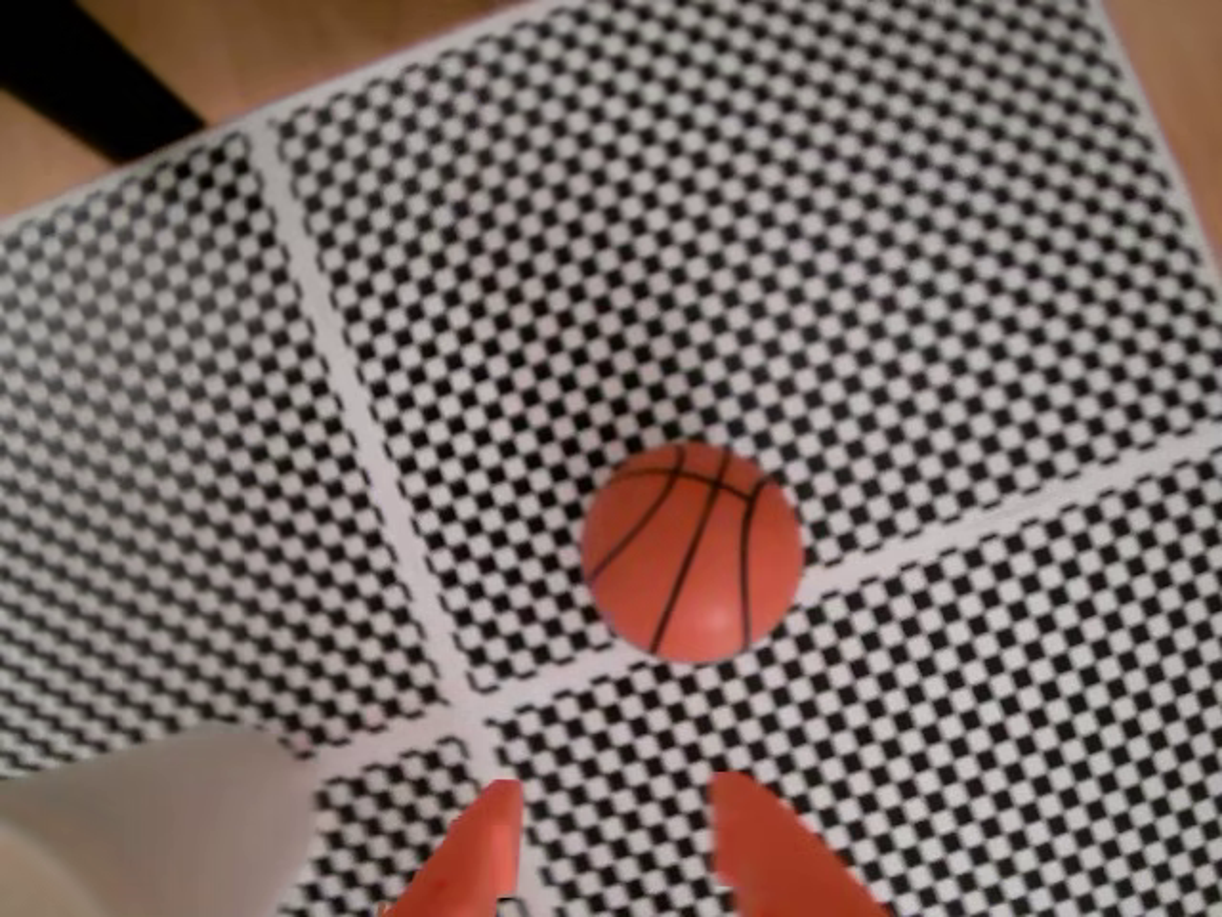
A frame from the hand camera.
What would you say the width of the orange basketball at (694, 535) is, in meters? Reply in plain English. The span of the orange basketball at (694, 535) from edge to edge is 0.055 m.
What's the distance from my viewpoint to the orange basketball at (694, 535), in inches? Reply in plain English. The orange basketball at (694, 535) sits 6.2 in from the camera.
